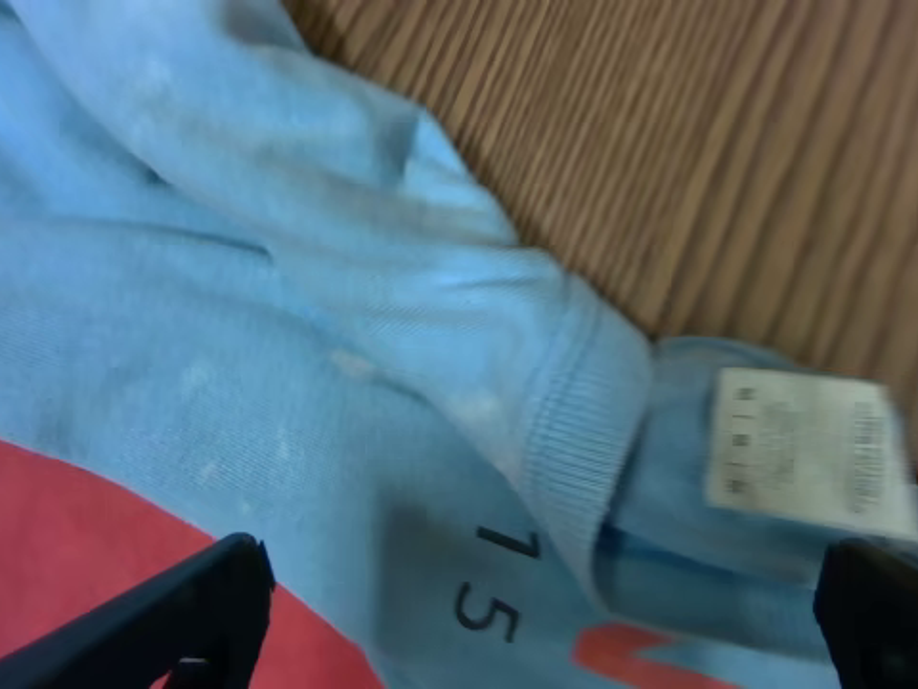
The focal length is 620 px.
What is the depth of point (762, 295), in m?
0.147
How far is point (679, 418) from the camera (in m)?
0.122
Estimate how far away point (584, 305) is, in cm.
13.0
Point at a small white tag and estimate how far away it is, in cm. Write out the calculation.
Location: (806, 443)
Edge pixels: (811, 521), (835, 378)
Apparent size = sqrt((835 - 811)^2 + (521 - 378)^2) = 145 px
Physical size ≈ 2.6 cm
Depth = focal length * physical size / apparent size = 620 * 2.6 / 145 = 11.1 cm
